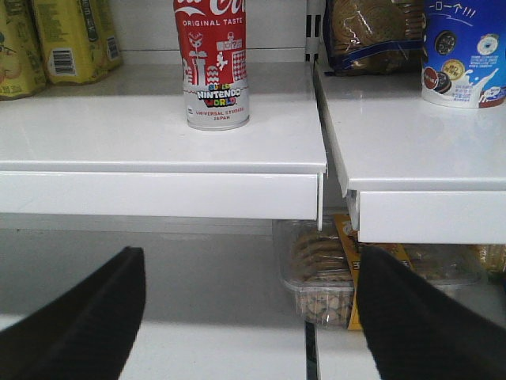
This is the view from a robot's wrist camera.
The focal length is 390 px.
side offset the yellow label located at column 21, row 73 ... 9.2 in left
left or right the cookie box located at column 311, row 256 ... right
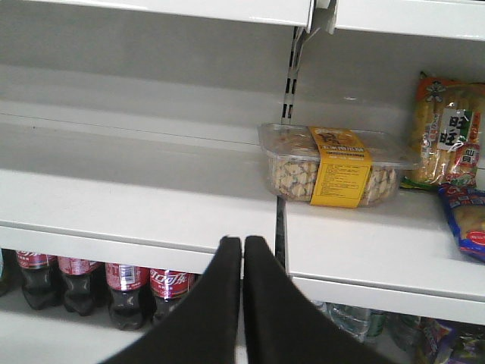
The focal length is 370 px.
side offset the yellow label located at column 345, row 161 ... 6.0 in right
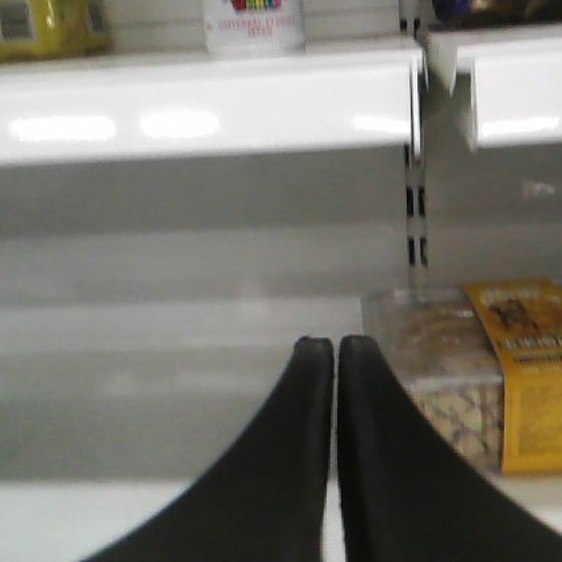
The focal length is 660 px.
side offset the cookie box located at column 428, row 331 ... 3.0 in right
